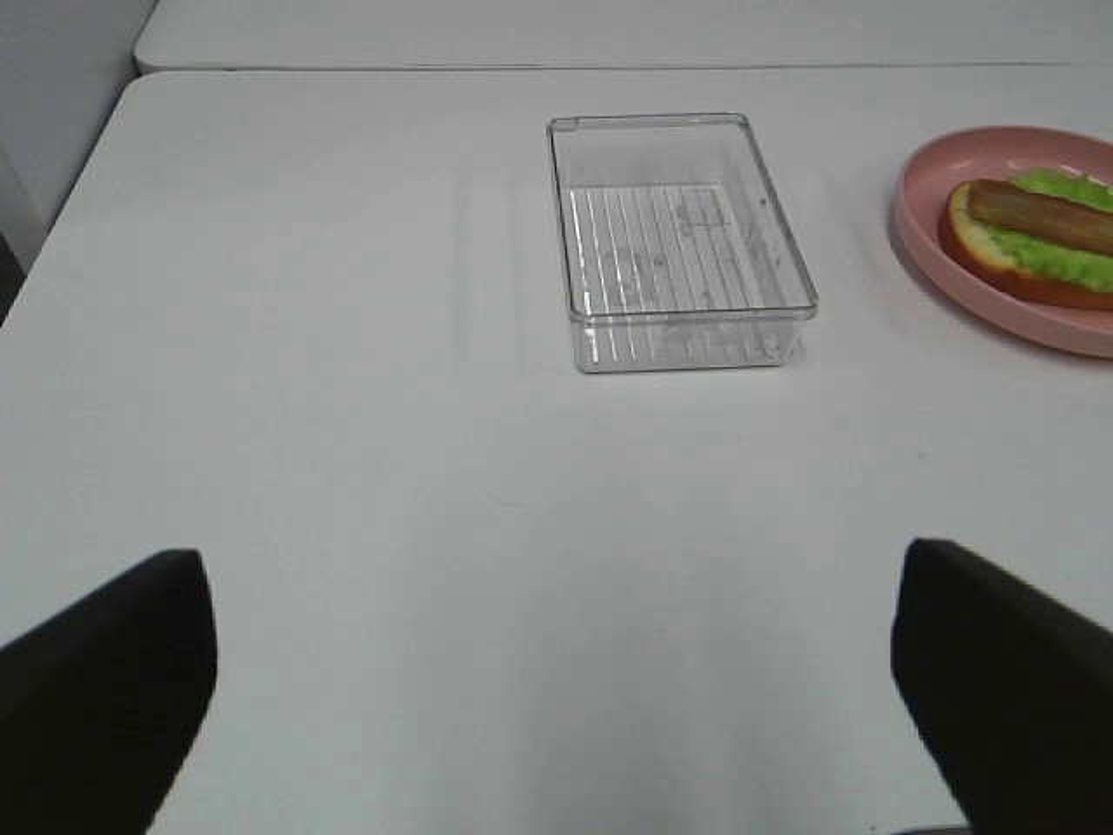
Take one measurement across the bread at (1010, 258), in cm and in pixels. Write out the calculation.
True span ≈ 9.6 cm
Opposite edges: (945, 208), (1073, 307)
Apparent span = √((1073 − 945)² + (307 − 208)²) = 162 px
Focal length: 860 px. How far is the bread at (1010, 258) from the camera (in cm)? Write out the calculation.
Distance = focal length × true span / apparent span = 860 × 9.6 / 162 = 51.0 cm
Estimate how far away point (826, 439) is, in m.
0.454
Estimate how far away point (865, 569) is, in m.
0.403
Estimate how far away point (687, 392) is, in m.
0.474
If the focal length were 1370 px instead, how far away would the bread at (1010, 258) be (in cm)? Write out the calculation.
Distance = focal length × true span / apparent span = 1370 × 9.6 / 162 = 81.2 cm
